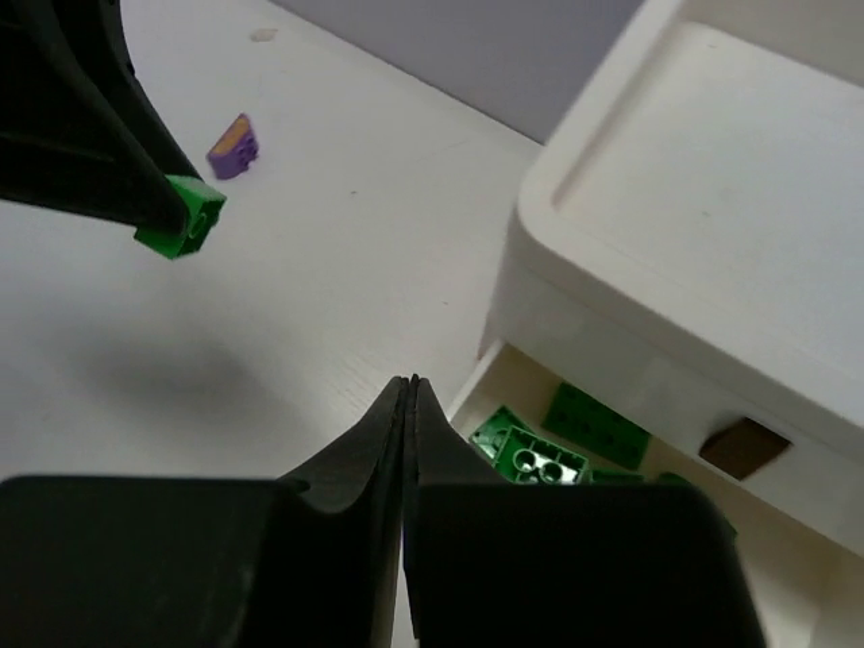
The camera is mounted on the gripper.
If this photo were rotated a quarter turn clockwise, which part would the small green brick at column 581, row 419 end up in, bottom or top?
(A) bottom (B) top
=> A
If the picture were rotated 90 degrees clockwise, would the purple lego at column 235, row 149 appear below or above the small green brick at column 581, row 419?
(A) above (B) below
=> A
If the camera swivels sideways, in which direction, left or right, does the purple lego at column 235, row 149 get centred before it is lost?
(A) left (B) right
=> A
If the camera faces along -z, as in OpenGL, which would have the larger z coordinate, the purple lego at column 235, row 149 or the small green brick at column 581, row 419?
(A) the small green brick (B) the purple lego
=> A
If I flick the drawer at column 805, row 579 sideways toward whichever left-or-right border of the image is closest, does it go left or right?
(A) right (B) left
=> A
